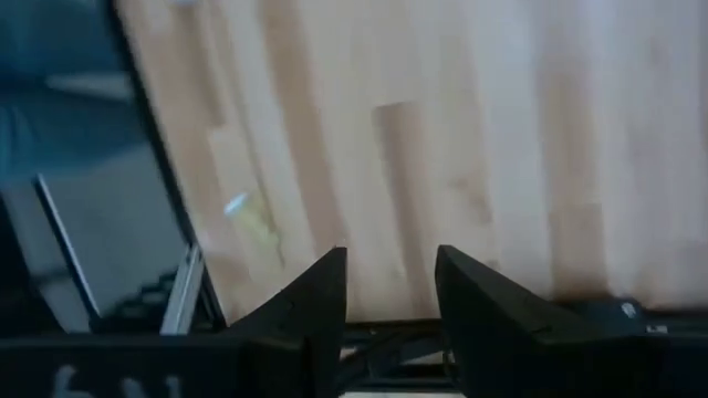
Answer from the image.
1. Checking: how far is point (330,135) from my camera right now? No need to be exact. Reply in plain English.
I'd say 34 cm.
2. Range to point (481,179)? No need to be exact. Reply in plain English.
Approximately 31 cm.
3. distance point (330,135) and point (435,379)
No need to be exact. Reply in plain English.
Somewhere around 26 cm.
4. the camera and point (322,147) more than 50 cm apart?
nope
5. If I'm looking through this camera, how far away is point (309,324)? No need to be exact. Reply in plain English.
Maybe 6 cm.
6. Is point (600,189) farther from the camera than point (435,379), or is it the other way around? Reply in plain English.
Point (435,379) is the farther one.
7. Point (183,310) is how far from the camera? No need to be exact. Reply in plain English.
I'd estimate 39 cm.
